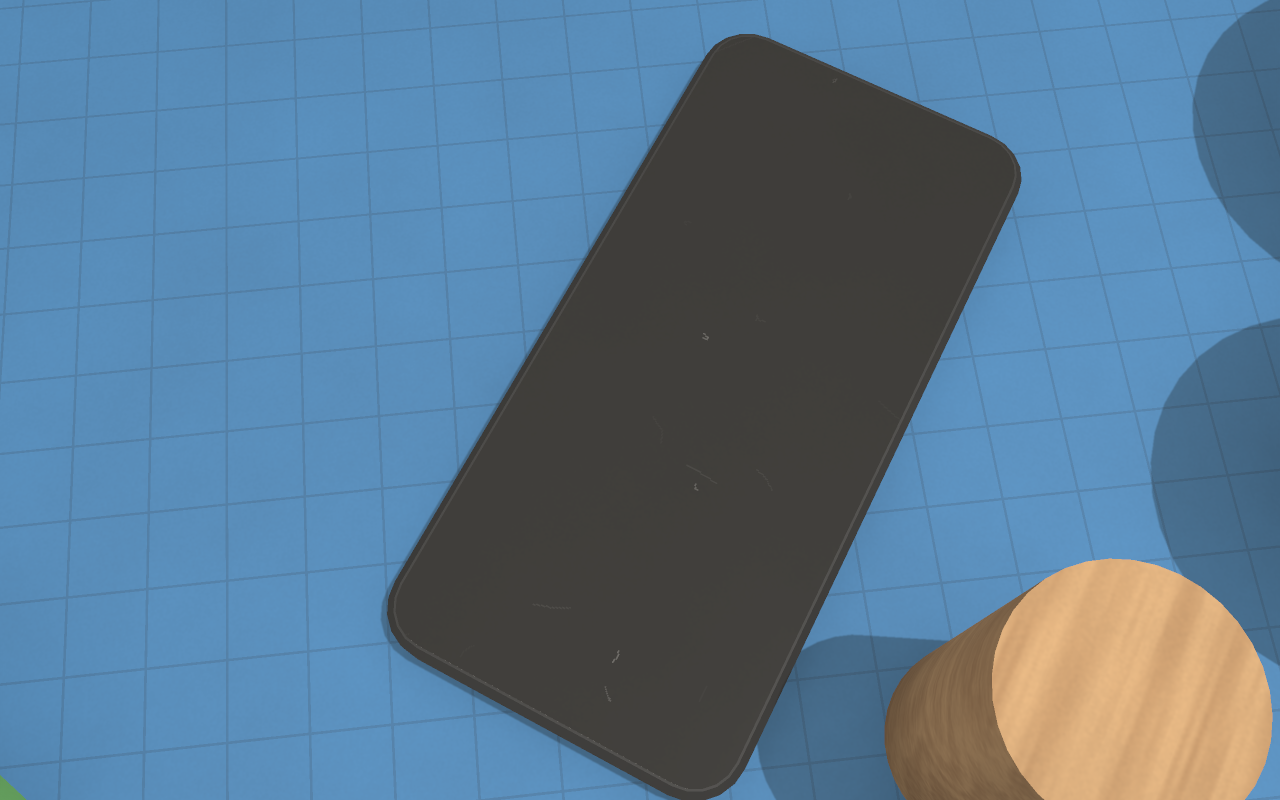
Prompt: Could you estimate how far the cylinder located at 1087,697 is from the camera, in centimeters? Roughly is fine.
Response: 17 cm

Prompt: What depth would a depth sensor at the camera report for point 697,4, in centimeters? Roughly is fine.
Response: 30 cm

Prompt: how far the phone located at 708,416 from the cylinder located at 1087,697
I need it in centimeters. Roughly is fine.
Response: 11 cm

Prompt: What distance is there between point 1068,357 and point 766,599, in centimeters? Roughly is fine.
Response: 9 cm

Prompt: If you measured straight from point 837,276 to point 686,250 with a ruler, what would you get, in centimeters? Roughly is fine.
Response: 3 cm

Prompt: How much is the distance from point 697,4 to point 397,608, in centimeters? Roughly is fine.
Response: 16 cm

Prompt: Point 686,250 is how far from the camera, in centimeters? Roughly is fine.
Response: 27 cm

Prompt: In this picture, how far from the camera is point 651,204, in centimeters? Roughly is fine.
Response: 28 cm

